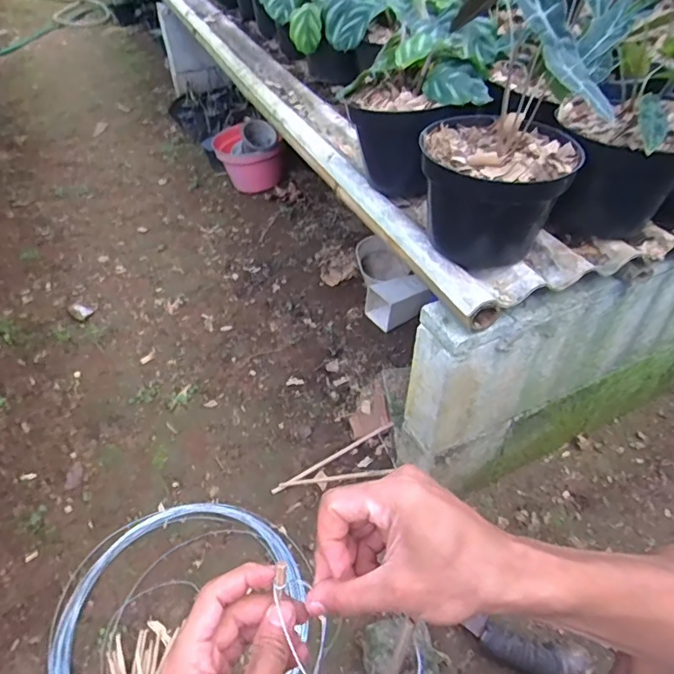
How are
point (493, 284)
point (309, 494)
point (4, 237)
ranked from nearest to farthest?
point (493, 284) < point (309, 494) < point (4, 237)

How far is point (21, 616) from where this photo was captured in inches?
30.32

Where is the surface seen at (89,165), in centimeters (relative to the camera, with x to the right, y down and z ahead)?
(-88.5, -61.1, 180.9)

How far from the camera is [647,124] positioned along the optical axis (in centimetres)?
56.3

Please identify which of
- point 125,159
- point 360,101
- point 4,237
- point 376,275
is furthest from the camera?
point 125,159

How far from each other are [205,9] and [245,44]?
0.39m

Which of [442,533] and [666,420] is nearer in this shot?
[442,533]

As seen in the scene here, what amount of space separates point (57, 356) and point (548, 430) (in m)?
1.03

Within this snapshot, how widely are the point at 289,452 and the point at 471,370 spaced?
0.45 metres

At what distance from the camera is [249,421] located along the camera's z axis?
3.303ft

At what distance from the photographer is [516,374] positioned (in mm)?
695

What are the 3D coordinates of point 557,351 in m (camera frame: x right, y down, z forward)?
(0.313, 0.021, 0.718)

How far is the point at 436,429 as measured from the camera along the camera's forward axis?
27.41 inches

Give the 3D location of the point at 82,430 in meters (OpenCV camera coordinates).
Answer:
(-0.504, 0.185, 1.001)

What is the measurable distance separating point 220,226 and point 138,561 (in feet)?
3.24

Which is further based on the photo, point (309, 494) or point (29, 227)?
point (29, 227)

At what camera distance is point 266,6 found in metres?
1.16

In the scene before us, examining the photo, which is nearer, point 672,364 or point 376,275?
point 672,364

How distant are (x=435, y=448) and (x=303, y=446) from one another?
1.071ft

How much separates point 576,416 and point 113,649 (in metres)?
0.82

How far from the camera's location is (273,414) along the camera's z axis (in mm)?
1015

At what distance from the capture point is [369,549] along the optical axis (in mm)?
340

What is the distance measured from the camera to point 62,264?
136.8 cm
